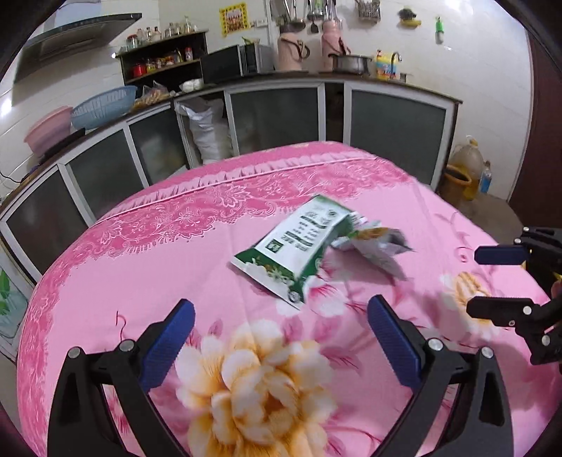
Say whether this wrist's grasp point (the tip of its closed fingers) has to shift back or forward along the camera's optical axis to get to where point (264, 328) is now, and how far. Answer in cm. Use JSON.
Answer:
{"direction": "forward", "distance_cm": 4.6}

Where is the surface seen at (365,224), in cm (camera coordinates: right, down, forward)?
(10.8, -1.9, 26.3)

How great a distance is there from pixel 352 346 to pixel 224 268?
0.155 metres

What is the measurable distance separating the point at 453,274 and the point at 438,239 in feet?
0.205

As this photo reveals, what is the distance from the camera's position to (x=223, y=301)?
201 mm

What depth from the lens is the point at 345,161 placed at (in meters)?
0.431

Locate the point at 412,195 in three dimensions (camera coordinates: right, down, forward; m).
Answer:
(0.232, -0.076, 0.325)

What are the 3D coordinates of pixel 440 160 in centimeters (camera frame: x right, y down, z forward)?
(91.0, -45.0, 91.6)

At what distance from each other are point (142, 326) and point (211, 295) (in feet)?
0.282

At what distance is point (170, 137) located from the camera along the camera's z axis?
51.82 inches

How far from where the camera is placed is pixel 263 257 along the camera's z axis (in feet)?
0.703

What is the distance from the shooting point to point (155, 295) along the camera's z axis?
0.207m

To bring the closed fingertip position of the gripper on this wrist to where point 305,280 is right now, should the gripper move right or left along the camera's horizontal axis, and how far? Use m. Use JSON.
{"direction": "right", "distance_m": 0.023}

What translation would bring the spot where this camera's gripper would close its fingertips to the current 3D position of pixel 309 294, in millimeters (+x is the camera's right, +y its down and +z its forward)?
(28, 18, 73)

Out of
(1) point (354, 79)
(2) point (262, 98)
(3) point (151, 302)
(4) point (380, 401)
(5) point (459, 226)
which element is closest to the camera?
(4) point (380, 401)

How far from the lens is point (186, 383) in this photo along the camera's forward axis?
0.458ft

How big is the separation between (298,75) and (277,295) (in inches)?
45.92

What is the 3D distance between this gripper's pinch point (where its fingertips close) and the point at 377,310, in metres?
0.059

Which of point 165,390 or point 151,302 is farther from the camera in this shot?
point 151,302

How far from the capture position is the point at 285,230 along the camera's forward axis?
0.235m

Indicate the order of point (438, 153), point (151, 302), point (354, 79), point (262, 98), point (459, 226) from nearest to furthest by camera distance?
point (151, 302) → point (459, 226) → point (354, 79) → point (438, 153) → point (262, 98)

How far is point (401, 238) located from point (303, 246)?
0.321 feet

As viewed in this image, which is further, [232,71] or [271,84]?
[232,71]

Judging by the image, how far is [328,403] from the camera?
0.414 feet

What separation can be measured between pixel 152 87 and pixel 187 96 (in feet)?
1.154

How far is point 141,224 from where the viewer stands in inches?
12.12

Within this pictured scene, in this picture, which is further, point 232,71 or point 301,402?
point 232,71
